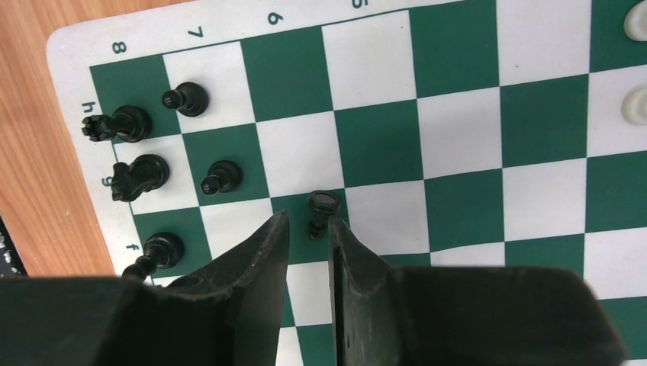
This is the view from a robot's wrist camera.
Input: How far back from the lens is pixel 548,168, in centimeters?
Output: 15.0 cm
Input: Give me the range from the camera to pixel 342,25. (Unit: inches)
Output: 5.6 in
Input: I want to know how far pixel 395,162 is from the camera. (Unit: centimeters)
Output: 15.3 cm
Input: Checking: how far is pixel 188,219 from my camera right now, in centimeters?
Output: 16.8 cm
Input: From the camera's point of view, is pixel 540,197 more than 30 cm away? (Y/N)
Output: N
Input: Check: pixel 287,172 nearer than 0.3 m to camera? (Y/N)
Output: Y
